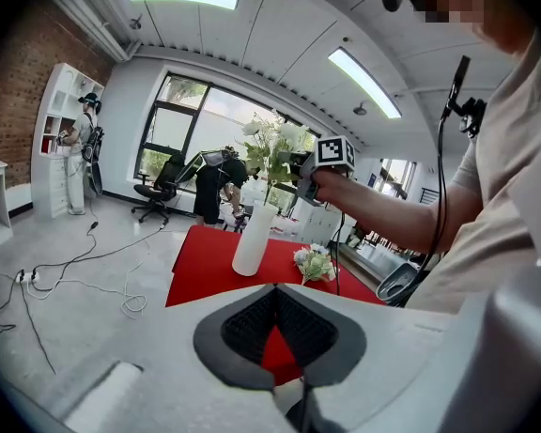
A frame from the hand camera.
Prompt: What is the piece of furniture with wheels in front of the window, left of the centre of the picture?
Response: It is a black office chair.

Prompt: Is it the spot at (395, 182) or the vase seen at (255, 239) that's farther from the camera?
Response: The spot at (395, 182)

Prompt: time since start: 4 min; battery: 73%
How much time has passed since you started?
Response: 4 minutes have passed since I started.

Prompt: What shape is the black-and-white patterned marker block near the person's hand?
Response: Like a cube

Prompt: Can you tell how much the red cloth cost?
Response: No, I can't tell the price of the red cloth from the photo.

